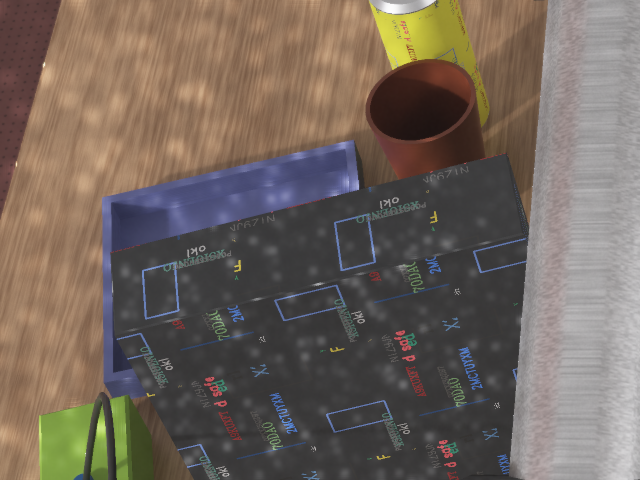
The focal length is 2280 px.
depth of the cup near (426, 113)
Approx. 1.45 meters
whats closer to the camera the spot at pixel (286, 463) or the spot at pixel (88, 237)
The spot at pixel (286, 463)
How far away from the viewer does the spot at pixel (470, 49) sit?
Approx. 1.46 meters
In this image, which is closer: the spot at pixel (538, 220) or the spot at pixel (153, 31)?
The spot at pixel (538, 220)
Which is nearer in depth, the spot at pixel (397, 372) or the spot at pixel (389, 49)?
The spot at pixel (397, 372)
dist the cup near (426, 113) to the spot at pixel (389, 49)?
Approx. 0.05 meters
